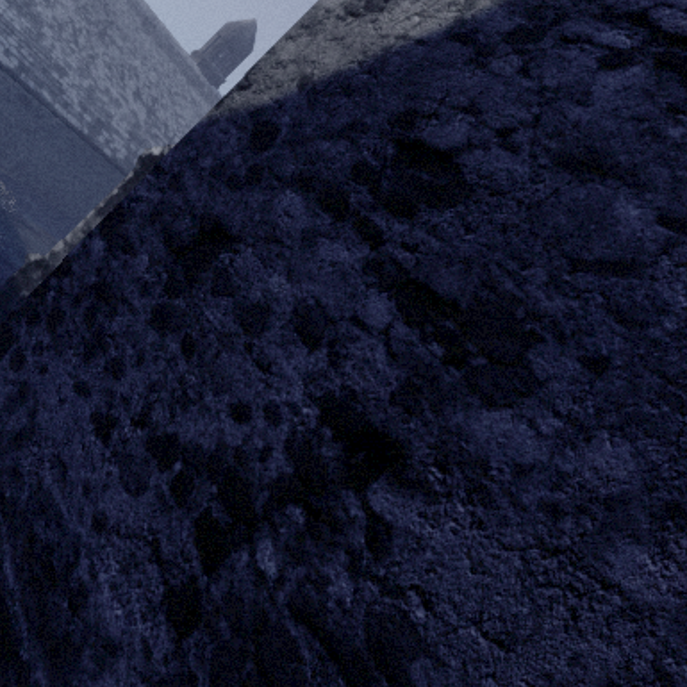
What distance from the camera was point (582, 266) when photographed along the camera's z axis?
1.83 metres

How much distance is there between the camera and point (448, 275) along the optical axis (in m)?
2.02

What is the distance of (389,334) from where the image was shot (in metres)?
2.03

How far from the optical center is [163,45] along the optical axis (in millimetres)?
25559

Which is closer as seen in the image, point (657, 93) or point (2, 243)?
point (657, 93)

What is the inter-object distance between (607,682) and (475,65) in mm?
2171

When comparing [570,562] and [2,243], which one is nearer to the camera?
[570,562]

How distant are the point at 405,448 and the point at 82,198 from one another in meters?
23.5

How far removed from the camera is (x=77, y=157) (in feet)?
68.0

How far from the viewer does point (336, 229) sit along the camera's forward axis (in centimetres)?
234

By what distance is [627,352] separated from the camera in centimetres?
168

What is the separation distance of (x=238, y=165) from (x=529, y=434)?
1931mm

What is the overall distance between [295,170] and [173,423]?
1.25 metres

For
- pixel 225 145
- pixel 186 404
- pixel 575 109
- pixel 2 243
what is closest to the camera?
pixel 575 109

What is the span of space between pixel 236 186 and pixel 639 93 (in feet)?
5.79

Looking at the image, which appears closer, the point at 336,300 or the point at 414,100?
the point at 336,300

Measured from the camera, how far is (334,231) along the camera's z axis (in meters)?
2.34

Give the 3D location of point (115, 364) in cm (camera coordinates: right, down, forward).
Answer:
(-105, 8, 260)

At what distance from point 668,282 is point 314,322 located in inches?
45.8

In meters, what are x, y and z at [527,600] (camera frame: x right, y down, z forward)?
(0.45, 0.62, 1.57)

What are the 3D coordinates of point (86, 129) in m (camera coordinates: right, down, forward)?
(-9.85, -8.22, 20.33)

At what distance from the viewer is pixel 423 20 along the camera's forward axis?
2.64 metres

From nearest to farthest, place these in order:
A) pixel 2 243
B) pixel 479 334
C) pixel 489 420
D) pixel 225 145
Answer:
pixel 489 420
pixel 479 334
pixel 225 145
pixel 2 243
